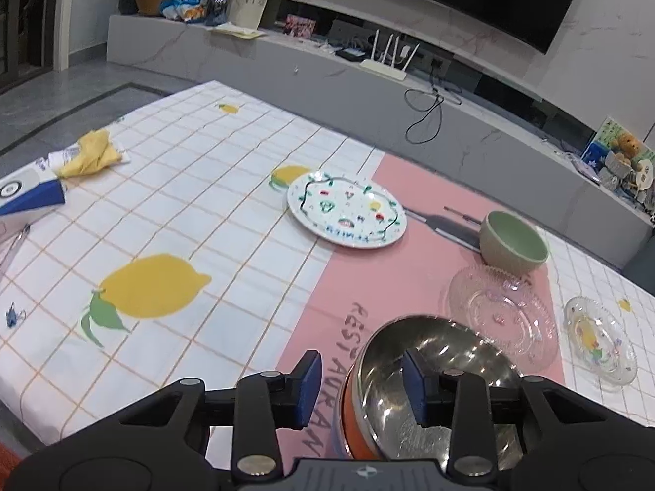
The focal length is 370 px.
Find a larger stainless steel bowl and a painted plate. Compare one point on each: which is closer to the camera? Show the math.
Larger stainless steel bowl: at (450, 345), depth ~ 21.9 cm
Painted plate: at (349, 211), depth ~ 43.3 cm
Compare the depths: 21.9 < 43.3
Closer to the camera: larger stainless steel bowl
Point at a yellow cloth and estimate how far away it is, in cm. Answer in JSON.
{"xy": [96, 153], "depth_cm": 33.1}
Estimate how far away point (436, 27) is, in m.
1.362
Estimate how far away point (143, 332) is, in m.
0.250
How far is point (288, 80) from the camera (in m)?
1.432
